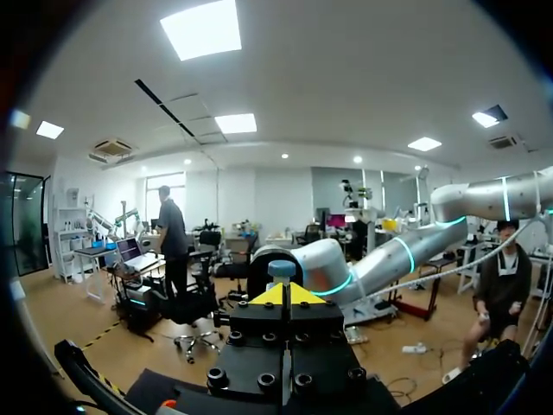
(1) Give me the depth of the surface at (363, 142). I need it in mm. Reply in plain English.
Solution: Seen from the camera, the surface at (363, 142) lies at a depth of 3358 millimetres.
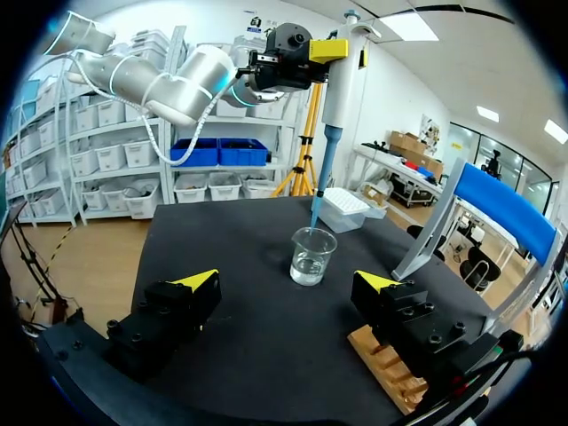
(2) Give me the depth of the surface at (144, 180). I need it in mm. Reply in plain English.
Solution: Seen from the camera, the surface at (144, 180) lies at a depth of 1438 millimetres.
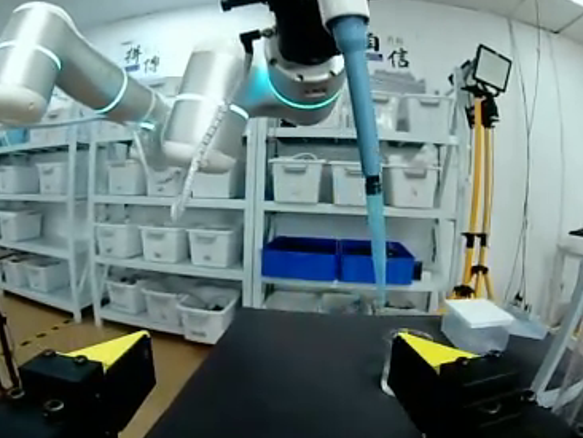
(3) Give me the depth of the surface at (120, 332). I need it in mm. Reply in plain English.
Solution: Seen from the camera, the surface at (120, 332) lies at a depth of 2039 millimetres.
